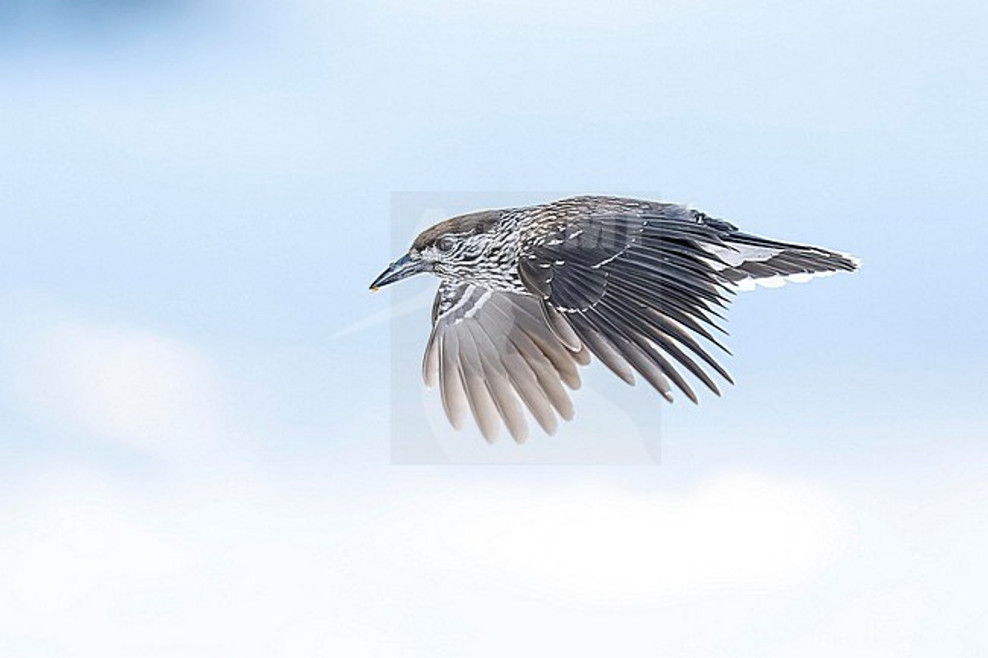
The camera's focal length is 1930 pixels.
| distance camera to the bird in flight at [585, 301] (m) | 1.2 |
